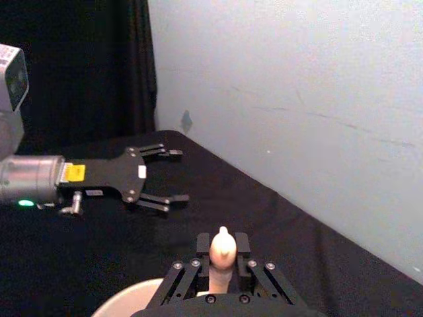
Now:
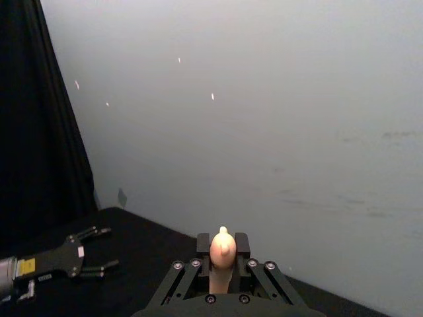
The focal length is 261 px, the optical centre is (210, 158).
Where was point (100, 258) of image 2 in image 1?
[156, 183]
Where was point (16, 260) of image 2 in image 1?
[63, 161]
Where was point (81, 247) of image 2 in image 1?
[143, 167]
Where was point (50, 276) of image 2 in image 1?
[101, 193]
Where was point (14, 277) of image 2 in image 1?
[58, 182]
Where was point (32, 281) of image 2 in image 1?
[78, 193]
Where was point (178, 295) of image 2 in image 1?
on the gripper
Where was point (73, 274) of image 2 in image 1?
[129, 199]
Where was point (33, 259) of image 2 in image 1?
[83, 166]
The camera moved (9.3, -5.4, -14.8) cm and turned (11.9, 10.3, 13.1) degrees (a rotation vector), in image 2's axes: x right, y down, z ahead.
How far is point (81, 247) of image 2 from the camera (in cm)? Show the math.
Same point in image 1: (143, 167)
Lens distortion: small
Without the rotation = (143, 167) rotated by (-11.9, -10.3, -13.1) degrees = (98, 247)
Parallax in x = 98 - 81 = 17 px
Pixels from centre = 98 - 210 = -112 px
Depth = (focal length × move right - pixels from centre × move ahead) / parallax = (261 × 9.3 - (-112) × (-14.8)) / 17 = (2427.3 - 1657.6) / 17 = 769.7 / 17 = 45.3 cm
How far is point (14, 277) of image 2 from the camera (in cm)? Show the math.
Same point in image 1: (58, 182)
Lens distortion: small
Without the rotation = (58, 182) rotated by (-11.9, -10.3, -13.1) degrees = (-6, 294)
Parallax in x = -6 - 14 = -20 px
Pixels from centre = -6 - 210 = -216 px
Depth = (focal length × move right - pixels from centre × move ahead) / parallax = (261 × 9.3 - (-216) × (-14.8)) / (-20) = (2427.3 - 3196.8) / (-20) = -769.5 / (-20) = 38.5 cm
